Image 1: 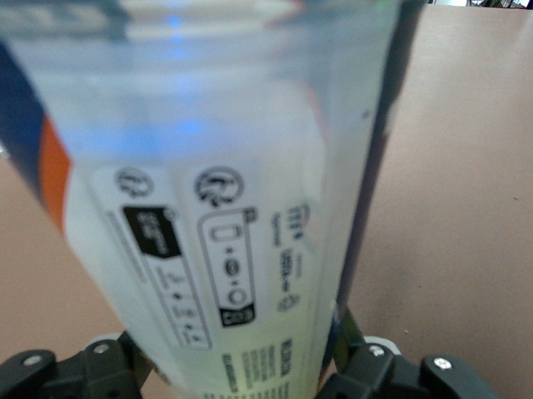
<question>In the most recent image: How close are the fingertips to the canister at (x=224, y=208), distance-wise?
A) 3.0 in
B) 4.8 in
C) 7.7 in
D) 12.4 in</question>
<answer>B)</answer>
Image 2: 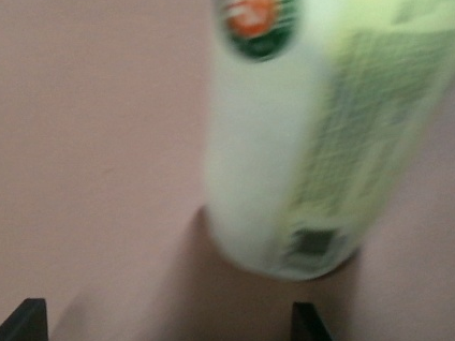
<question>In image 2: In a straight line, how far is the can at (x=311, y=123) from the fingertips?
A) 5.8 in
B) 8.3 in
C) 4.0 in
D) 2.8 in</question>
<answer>C)</answer>
